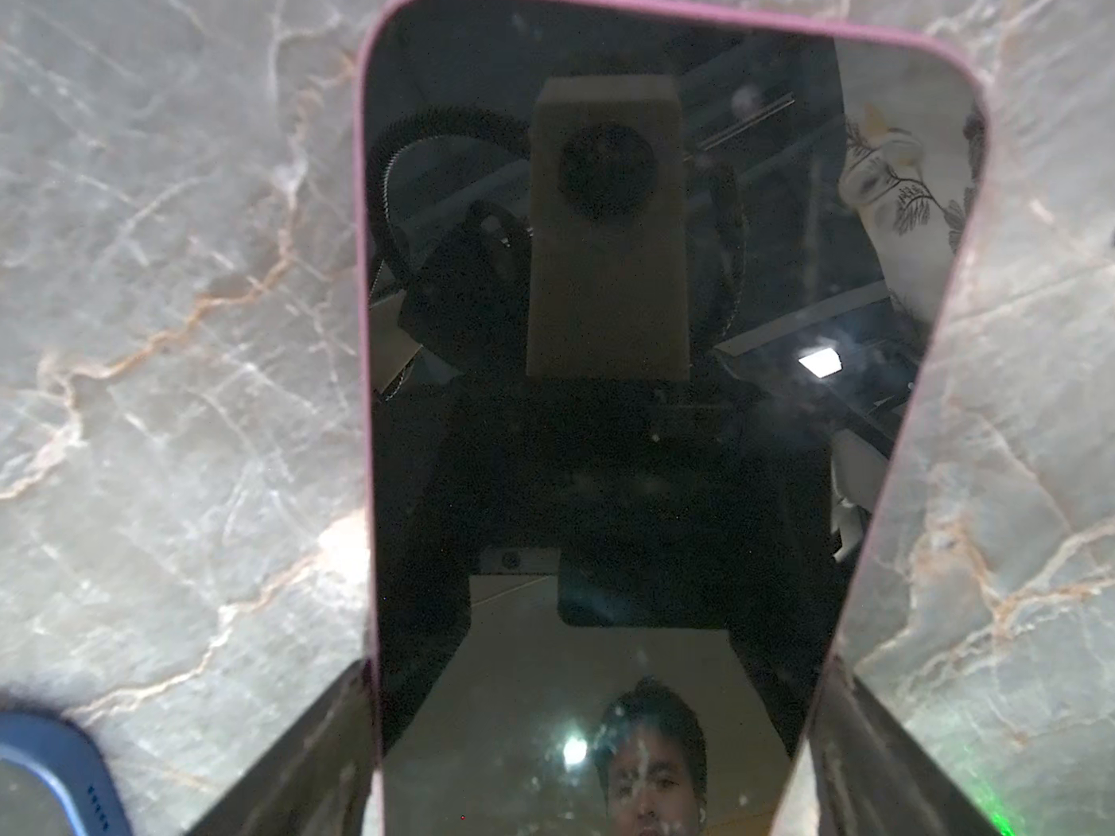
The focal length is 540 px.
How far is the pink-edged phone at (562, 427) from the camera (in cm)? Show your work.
True size ≈ 7.8 cm
Opposite edges: (371, 427), (899, 427)
Apparent size = 899 - 371 = 528 px
Depth = focal length * true size / apparent size = 540 * 7.8 / 528 = 8.0 cm
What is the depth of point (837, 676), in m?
0.085
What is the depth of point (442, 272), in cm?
7.2
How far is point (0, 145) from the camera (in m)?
0.069
